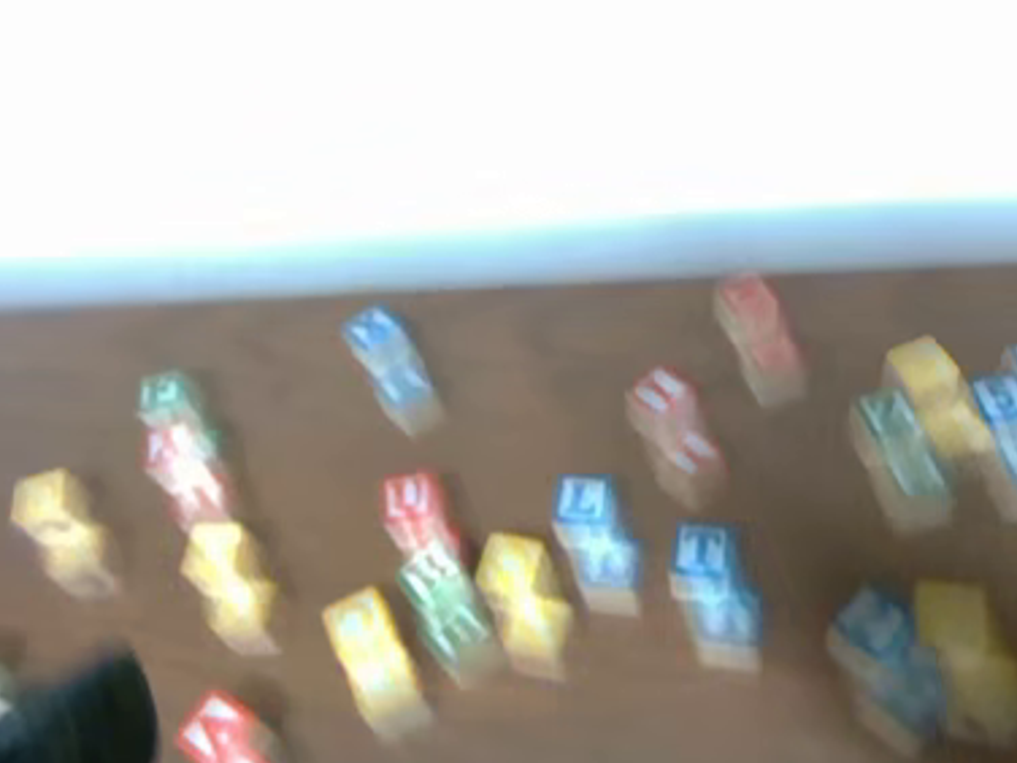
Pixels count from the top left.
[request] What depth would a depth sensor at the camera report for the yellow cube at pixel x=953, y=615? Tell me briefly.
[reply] 16.1 inches, roughly.
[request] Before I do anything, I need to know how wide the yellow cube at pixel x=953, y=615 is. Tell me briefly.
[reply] Approximately 1.4 inches.
